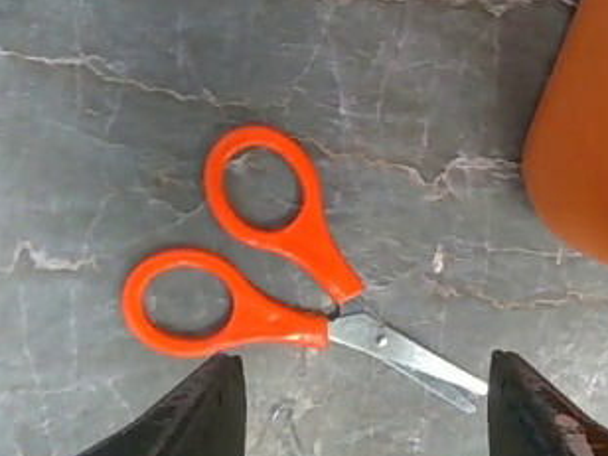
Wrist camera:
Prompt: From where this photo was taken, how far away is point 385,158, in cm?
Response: 19.4 cm.

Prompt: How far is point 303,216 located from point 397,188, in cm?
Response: 2.3 cm.

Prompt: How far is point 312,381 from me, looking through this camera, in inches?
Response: 7.9 in.

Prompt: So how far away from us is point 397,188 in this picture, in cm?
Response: 19.6 cm.

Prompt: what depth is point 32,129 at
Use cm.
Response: 17.7 cm.

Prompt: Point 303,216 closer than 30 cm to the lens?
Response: Yes.

